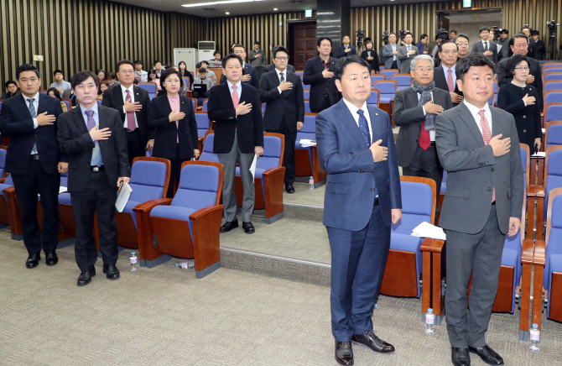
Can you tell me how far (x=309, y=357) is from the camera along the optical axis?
235 centimetres

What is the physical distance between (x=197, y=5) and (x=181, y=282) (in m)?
11.1

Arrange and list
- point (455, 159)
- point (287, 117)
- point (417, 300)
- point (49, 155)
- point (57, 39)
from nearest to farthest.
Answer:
point (455, 159), point (417, 300), point (49, 155), point (287, 117), point (57, 39)

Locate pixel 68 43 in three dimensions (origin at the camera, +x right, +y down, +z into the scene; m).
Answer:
(-4.91, -3.23, 11.16)

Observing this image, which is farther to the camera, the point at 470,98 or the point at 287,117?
the point at 287,117

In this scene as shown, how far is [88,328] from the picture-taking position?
2.68 metres

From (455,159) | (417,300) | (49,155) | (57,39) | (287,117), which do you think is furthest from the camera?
(57,39)

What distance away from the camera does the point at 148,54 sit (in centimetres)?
1345

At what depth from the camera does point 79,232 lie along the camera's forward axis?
3.33m

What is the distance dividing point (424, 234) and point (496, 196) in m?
0.47

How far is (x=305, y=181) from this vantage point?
5.19 metres

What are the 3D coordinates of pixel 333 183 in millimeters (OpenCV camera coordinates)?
(232, 2, 2137)

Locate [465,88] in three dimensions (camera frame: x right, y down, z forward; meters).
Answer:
(0.81, -0.41, 2.11)

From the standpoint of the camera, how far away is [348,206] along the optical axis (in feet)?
6.84

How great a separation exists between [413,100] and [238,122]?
1371 mm

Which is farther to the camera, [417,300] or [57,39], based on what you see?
[57,39]

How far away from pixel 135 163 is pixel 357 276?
2.39m

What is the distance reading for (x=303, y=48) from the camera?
14.1 meters

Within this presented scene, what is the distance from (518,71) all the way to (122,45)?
432 inches

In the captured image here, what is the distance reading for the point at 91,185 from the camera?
10.7ft

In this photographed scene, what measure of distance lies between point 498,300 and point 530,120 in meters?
1.98

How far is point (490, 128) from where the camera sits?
2115mm

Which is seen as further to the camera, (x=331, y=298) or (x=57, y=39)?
(x=57, y=39)
